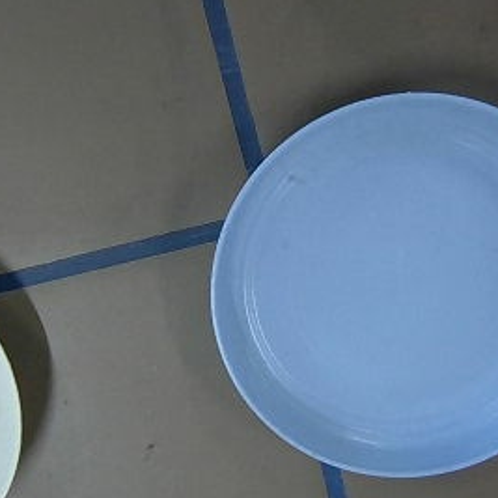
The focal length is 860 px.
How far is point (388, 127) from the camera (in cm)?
43.3
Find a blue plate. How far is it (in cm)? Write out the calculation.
Pixel: (415, 265)
Endpoints: (410, 94), (410, 474)
Size in pixels = 474 - 94 = 380 px
Real size: about 20.2 cm
Distance from the camera = focal length * real size / size in pixels = 860 * 20.2 / 380 = 45.7 cm
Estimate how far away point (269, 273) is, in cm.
45.2
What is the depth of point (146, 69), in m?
0.436
